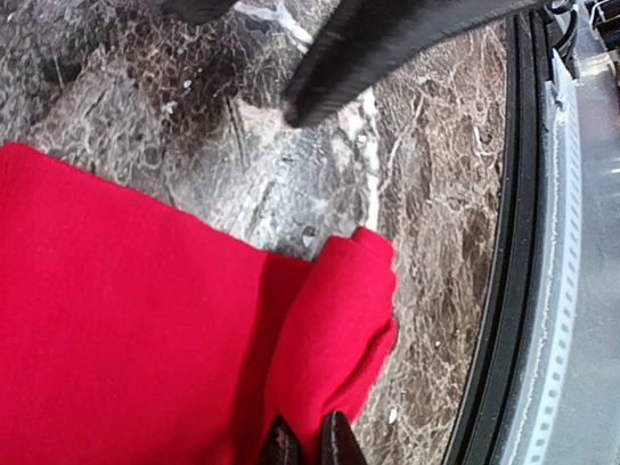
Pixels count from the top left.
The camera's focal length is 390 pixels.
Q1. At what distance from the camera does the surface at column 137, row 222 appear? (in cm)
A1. 8

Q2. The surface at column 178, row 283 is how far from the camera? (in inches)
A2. 3

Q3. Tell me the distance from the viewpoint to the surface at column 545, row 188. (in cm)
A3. 22

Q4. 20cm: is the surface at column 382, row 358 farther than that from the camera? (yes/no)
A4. No

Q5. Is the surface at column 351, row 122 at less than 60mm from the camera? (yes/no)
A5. No

